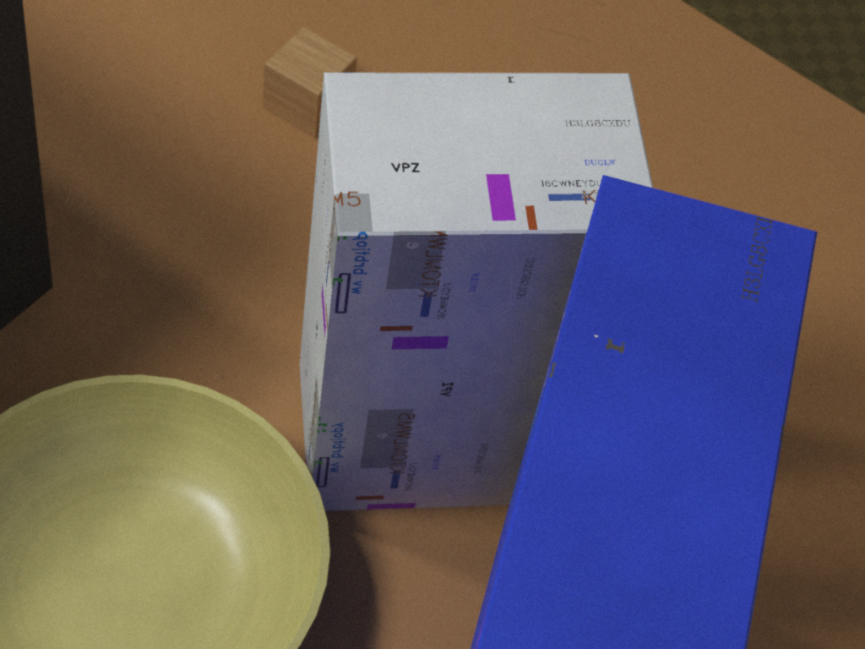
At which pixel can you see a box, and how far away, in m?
(446, 272), 0.563 m

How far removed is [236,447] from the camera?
0.667 metres

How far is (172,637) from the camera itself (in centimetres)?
63.9

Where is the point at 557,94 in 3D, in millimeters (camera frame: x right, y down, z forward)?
(40, -73, 583)

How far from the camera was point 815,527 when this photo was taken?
69.7 cm

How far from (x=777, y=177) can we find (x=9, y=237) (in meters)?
0.328

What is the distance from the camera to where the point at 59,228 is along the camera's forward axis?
2.428 ft

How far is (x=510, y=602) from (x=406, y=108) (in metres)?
0.197

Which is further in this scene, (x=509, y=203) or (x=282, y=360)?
(x=282, y=360)

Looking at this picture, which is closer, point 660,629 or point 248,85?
point 660,629

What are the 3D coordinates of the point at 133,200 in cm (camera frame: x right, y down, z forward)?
(-12.2, -5.0, 75.2)

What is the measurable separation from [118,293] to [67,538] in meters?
0.112

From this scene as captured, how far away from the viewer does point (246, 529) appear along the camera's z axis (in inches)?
26.07

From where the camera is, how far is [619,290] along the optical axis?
1.587 feet

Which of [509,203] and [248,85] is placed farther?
[248,85]

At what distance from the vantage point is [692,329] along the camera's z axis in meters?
0.479

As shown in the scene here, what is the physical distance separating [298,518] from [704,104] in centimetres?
28.8

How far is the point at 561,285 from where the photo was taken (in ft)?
1.883
